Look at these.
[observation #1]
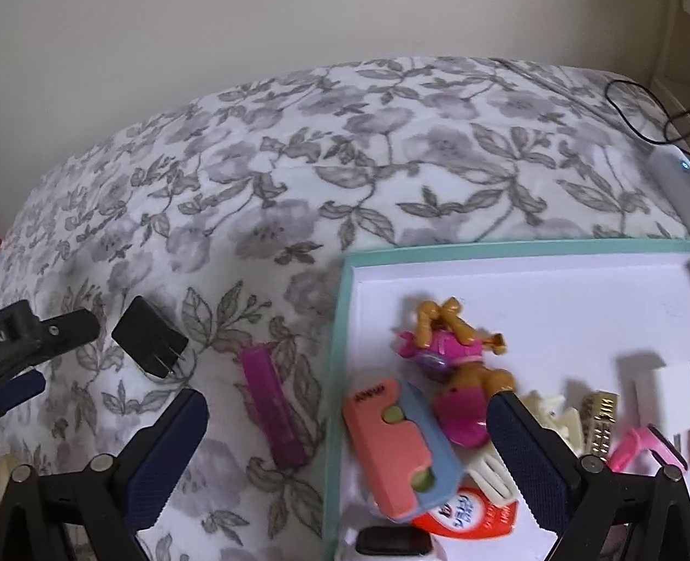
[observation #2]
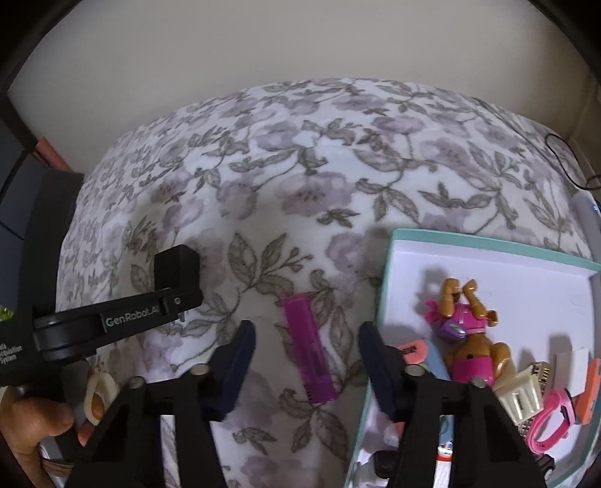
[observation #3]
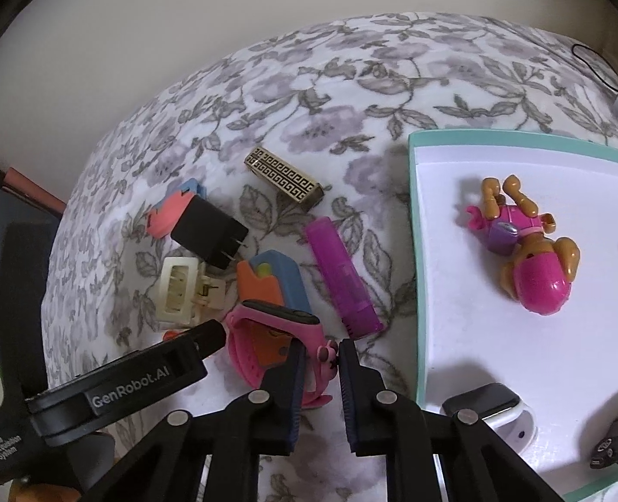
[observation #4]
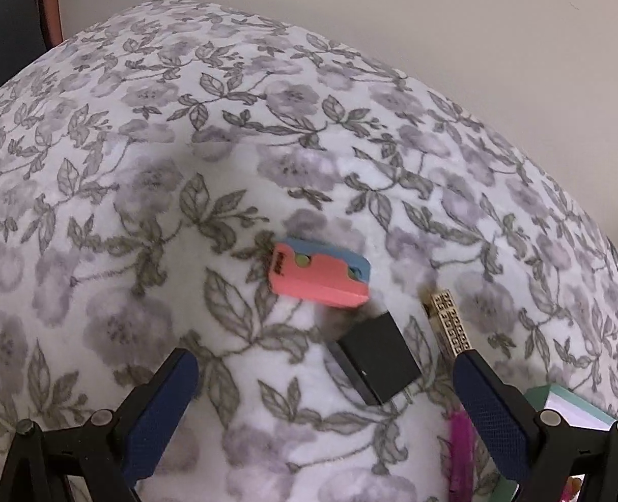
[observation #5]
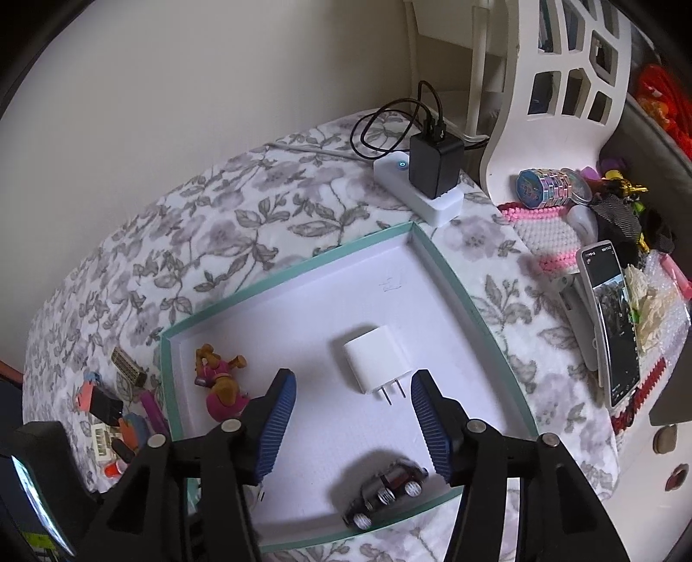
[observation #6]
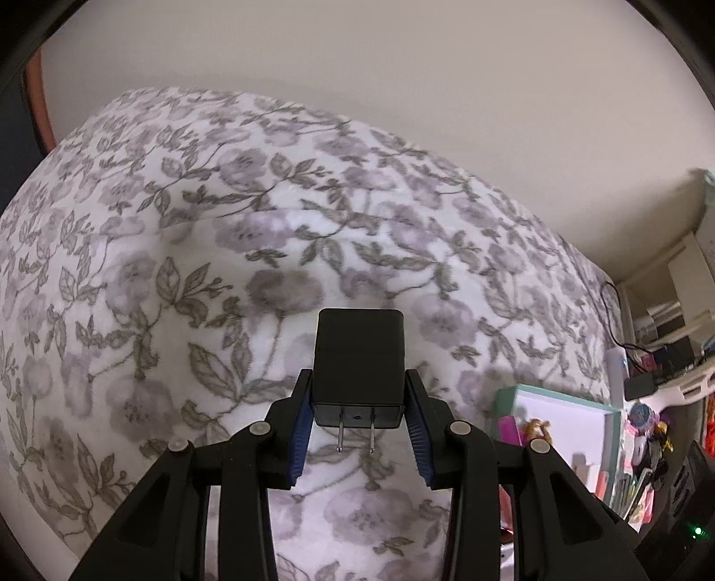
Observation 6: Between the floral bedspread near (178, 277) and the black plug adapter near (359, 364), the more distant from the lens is the floral bedspread.
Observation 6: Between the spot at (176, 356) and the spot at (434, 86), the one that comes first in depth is the spot at (176, 356).
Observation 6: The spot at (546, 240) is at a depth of 15.4 inches.
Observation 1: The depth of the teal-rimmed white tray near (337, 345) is 7.1 inches.
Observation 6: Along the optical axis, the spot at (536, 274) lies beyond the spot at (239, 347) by 5.3 inches.
